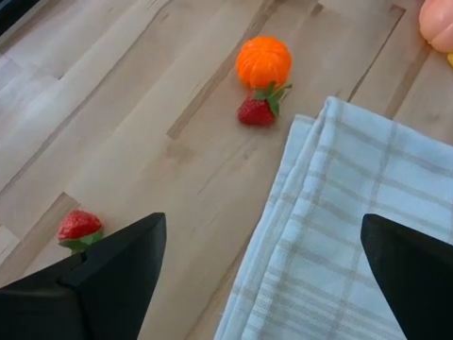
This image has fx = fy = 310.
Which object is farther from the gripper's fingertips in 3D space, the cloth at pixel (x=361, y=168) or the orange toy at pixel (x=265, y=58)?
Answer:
the orange toy
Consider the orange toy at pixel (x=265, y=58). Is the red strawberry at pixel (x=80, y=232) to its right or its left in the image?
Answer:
left
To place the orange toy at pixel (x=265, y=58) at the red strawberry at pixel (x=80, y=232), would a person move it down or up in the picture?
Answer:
down
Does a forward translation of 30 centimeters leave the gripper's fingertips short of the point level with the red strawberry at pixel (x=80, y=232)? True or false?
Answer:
false
